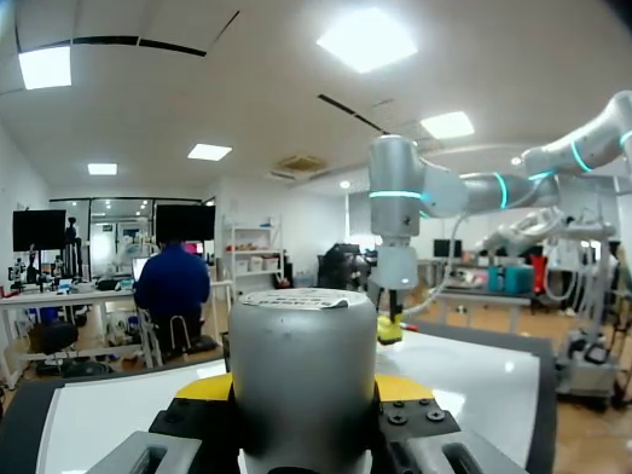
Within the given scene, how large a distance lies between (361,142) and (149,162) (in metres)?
3.59

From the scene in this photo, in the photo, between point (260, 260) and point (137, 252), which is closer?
point (137, 252)

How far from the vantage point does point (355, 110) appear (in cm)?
277.0

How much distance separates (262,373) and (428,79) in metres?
2.74

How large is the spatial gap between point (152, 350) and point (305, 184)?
457.0 cm

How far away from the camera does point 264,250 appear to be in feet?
16.97

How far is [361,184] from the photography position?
5.57 meters

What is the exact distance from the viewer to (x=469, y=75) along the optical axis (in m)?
1.76

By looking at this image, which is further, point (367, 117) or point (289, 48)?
point (367, 117)

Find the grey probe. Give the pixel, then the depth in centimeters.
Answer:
[303, 391], 6.7 centimeters

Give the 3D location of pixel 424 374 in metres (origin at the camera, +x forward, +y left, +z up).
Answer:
(0.427, -0.222, -0.269)

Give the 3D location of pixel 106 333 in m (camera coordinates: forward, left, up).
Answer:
(2.273, 2.667, -1.129)

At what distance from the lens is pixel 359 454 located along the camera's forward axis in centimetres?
6.9

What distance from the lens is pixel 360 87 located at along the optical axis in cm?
229.4

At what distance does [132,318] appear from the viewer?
2.48 metres

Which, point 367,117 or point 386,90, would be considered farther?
point 367,117

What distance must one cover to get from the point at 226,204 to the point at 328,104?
3185 mm

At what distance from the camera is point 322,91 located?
2.40 metres
